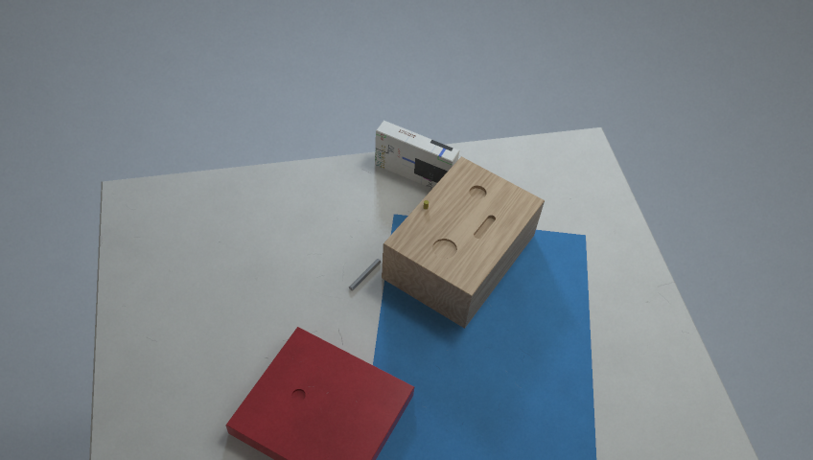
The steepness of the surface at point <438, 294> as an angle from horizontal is 90°.
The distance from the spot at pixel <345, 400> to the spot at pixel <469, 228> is 8 inches.
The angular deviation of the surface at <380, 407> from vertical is 90°.
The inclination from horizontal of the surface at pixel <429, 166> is 90°.
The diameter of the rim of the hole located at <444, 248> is 1 inch.
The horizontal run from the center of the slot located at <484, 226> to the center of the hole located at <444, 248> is 2 inches.
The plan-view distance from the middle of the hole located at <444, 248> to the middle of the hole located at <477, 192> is 3 inches.
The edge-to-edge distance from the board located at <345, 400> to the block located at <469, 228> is 4 inches.
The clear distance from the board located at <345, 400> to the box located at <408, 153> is 9 inches.
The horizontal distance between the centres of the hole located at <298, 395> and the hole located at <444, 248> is 8 inches.
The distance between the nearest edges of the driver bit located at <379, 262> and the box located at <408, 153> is 5 inches.
